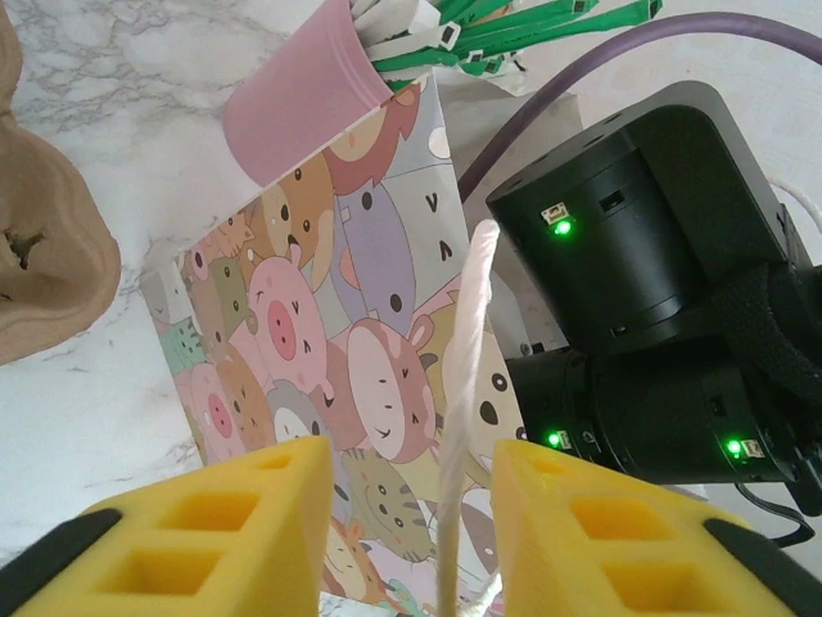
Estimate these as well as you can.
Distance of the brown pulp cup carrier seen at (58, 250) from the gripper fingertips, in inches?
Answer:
9.6
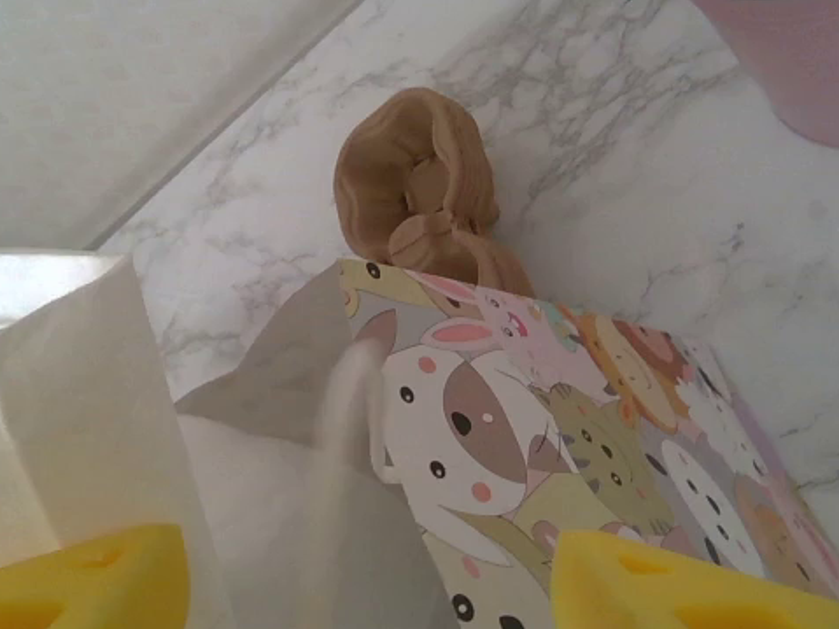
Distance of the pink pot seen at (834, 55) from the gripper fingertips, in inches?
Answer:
10.5
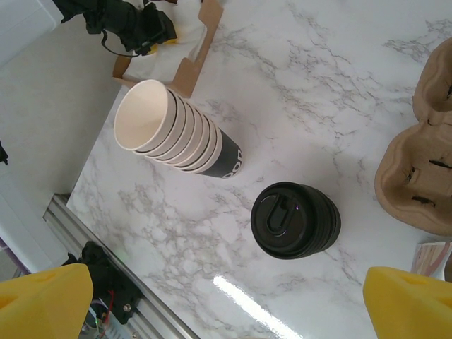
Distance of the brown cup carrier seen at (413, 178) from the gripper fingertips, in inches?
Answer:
12.4
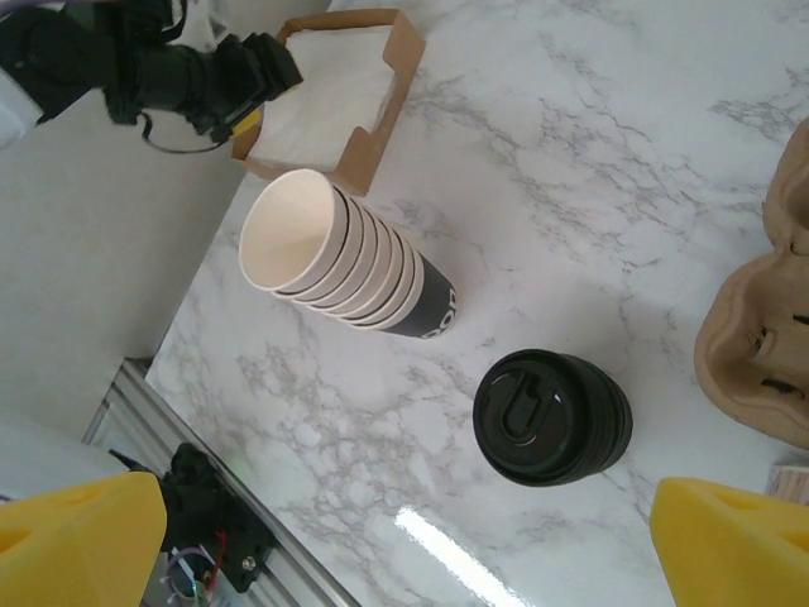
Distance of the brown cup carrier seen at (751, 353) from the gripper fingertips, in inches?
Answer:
12.8
